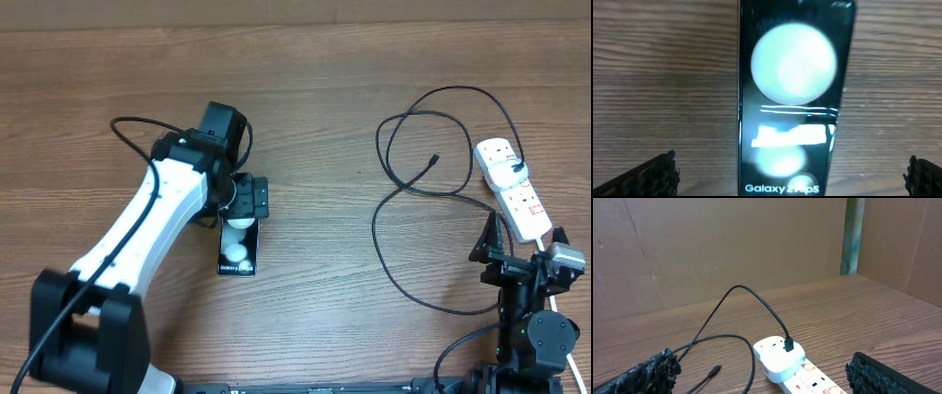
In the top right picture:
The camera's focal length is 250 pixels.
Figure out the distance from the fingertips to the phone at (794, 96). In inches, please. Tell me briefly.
Distance from the fingertips to the phone at (794, 96): 3.0 inches.
